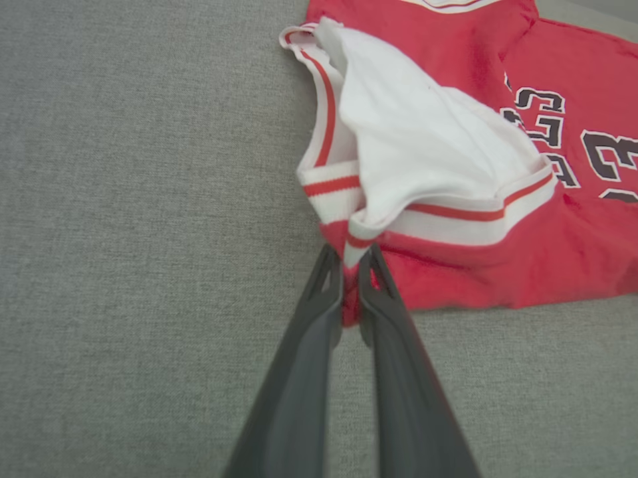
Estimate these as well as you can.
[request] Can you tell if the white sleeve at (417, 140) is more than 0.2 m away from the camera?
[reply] Nope.
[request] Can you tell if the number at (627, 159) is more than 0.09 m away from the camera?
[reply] Yep.
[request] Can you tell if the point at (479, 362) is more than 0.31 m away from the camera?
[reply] Nope.
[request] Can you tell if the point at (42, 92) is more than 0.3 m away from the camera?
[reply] Nope.
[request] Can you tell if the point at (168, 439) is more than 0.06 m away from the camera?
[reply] Yep.
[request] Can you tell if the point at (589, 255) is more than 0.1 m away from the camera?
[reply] Yep.
